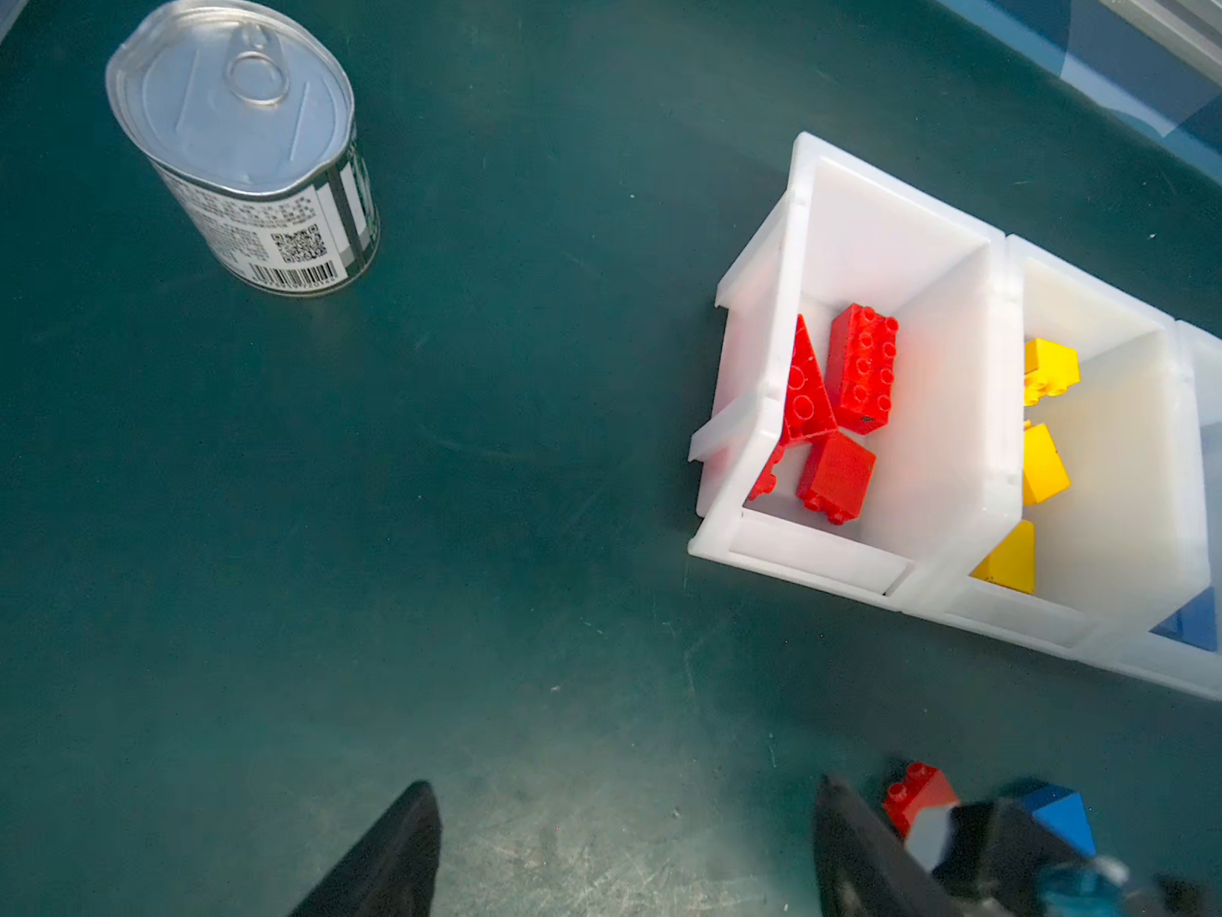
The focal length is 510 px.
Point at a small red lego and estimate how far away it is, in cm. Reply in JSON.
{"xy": [839, 463], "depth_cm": 27.9}
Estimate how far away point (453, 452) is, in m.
0.24
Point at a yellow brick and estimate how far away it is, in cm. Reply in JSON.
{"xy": [1007, 568], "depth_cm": 27.7}
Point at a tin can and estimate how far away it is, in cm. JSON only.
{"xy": [228, 90], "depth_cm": 18.3}
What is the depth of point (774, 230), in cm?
23.0
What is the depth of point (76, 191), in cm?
21.8
